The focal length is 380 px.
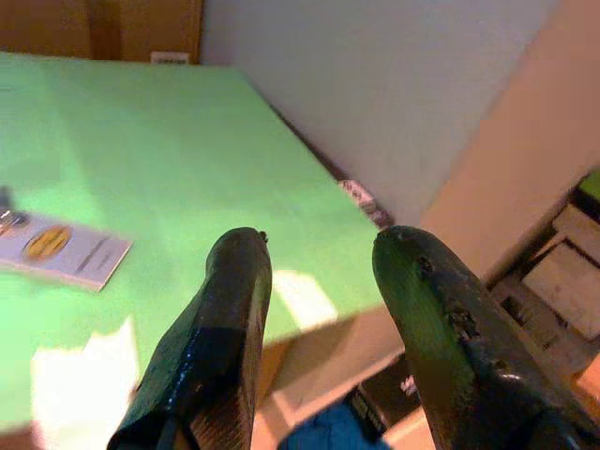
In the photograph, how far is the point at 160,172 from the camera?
1.141 ft

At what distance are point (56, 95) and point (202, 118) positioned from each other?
151 mm

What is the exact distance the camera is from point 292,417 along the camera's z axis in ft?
2.368

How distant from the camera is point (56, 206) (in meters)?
0.280

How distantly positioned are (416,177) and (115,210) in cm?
27.4

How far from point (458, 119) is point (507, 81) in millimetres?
48

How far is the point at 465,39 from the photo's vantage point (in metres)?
0.310

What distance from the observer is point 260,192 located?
37.0cm

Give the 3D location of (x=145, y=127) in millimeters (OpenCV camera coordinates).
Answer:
(-165, -99, 396)

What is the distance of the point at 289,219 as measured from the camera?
1.152 ft

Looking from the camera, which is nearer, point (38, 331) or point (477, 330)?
point (477, 330)

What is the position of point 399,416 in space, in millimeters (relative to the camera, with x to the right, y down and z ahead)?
(195, 390, 758)

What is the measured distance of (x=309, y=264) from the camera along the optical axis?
0.312 meters

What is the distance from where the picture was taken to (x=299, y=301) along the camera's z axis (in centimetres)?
27.8

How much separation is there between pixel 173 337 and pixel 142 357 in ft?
0.575

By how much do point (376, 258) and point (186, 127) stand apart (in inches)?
14.54

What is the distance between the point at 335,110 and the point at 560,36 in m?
0.225

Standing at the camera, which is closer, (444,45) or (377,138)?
(444,45)

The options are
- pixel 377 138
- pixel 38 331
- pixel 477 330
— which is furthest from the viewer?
pixel 377 138

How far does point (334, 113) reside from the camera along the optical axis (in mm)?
445

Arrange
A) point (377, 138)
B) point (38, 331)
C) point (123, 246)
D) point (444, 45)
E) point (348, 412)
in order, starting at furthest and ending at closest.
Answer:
point (348, 412), point (377, 138), point (444, 45), point (123, 246), point (38, 331)

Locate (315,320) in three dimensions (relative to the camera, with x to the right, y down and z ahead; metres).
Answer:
(0.009, 0.069, 0.268)

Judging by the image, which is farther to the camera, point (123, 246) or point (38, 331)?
point (123, 246)
